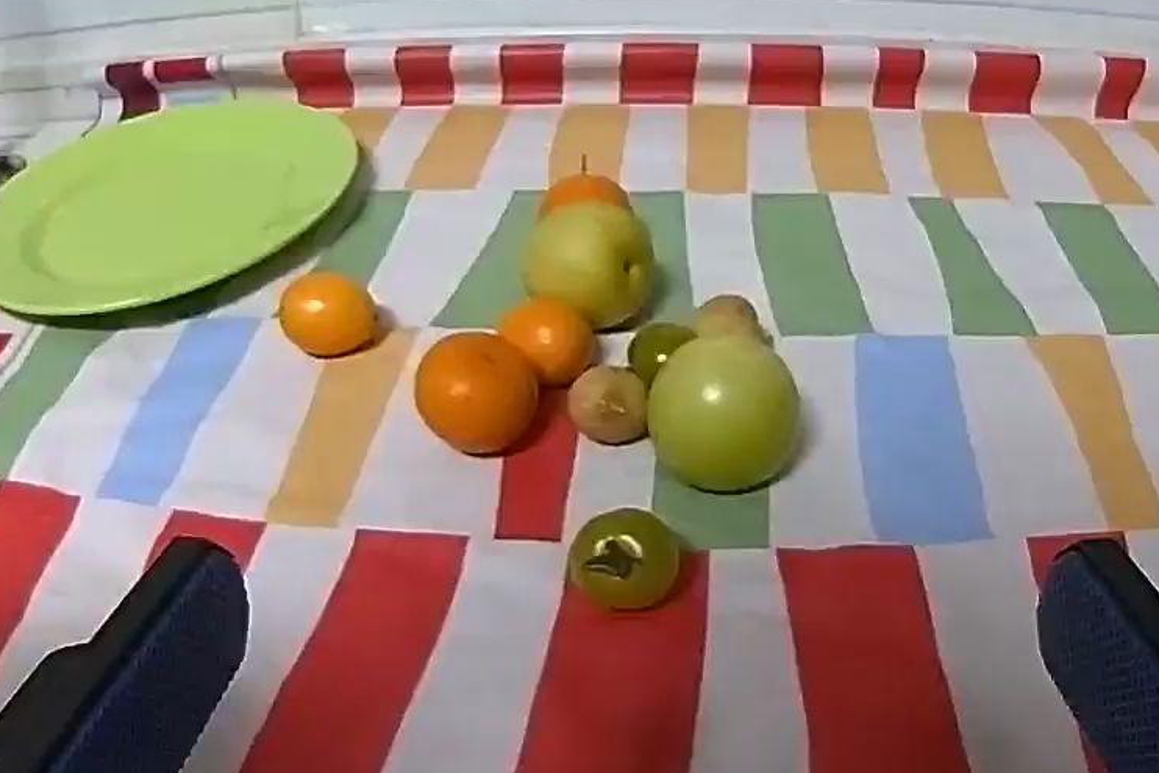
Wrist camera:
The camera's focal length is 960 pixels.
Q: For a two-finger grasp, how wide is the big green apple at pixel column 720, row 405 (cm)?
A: 4.6 cm
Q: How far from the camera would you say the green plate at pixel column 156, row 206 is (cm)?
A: 45.8 cm
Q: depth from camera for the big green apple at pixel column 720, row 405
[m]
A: 0.285 m
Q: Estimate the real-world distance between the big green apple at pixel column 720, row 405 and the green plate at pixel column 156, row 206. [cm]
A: 33.5 cm
